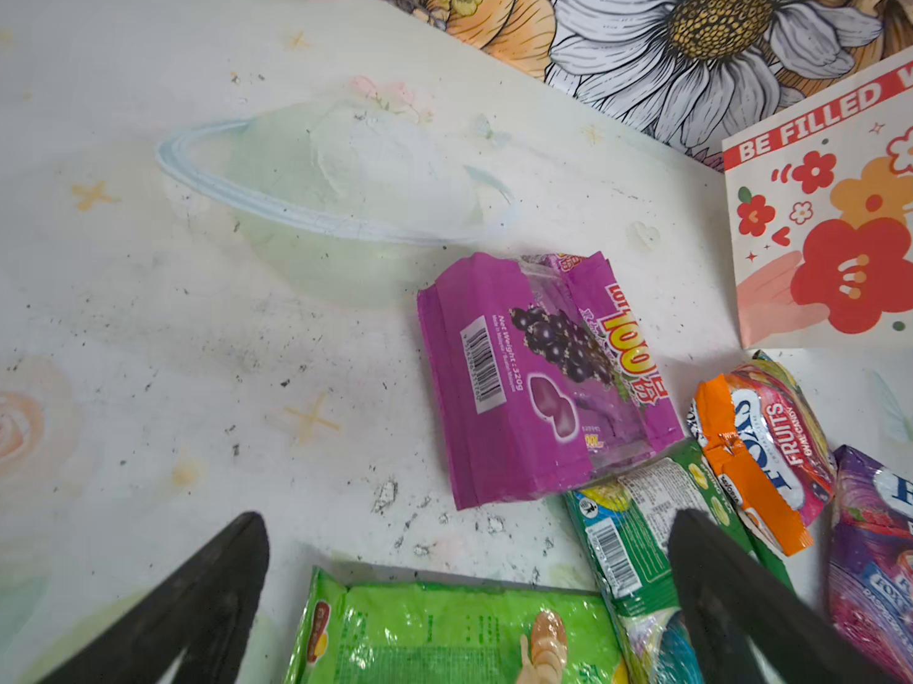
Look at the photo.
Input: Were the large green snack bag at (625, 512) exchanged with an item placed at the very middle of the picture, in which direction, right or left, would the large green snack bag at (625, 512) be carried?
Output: left
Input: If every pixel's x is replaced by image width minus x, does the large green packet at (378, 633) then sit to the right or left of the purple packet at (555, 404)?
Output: right
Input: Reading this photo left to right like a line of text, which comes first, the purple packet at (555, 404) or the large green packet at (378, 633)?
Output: the large green packet
